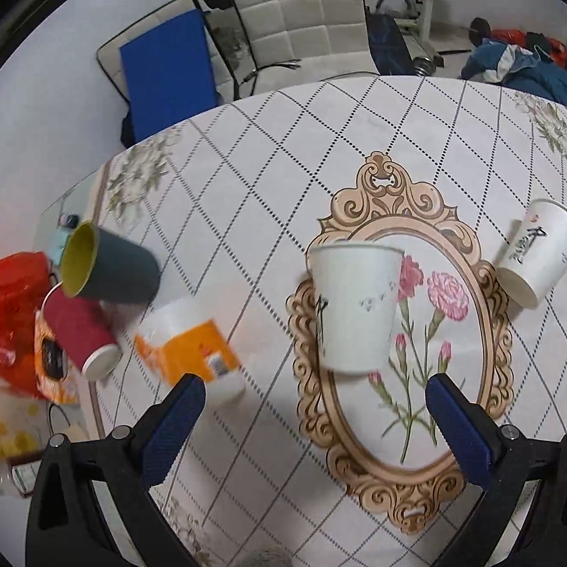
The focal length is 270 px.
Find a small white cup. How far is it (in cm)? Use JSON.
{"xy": [355, 276], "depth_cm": 19.4}
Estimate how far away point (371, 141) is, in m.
0.266
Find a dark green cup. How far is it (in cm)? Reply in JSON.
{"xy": [103, 266], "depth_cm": 18.5}
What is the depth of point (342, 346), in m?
0.199
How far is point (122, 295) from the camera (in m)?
0.223
